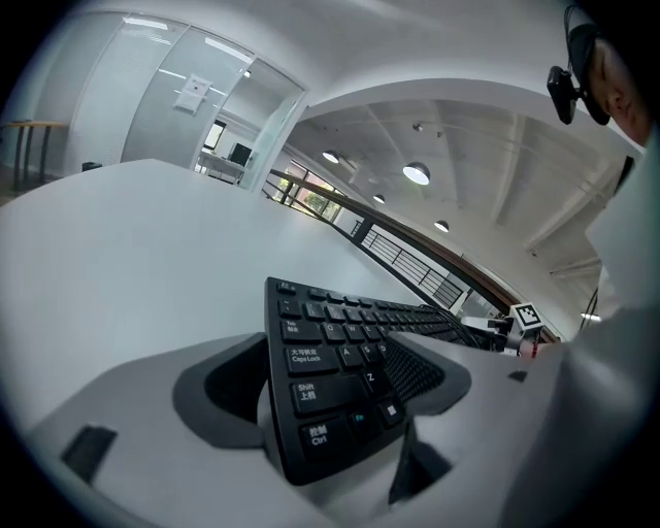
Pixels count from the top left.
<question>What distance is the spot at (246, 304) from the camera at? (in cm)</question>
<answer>Maybe 14.8 centimeters.</answer>
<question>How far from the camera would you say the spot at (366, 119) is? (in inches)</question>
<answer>That's 115.8 inches.</answer>
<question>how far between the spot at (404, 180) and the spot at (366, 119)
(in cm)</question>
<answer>I'd say 269.0 centimeters.</answer>
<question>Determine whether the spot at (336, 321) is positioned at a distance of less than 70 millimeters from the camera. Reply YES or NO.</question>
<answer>NO</answer>
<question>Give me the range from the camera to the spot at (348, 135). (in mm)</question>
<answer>That's 3895 millimeters.</answer>
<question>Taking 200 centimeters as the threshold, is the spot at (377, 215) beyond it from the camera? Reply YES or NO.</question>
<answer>NO</answer>
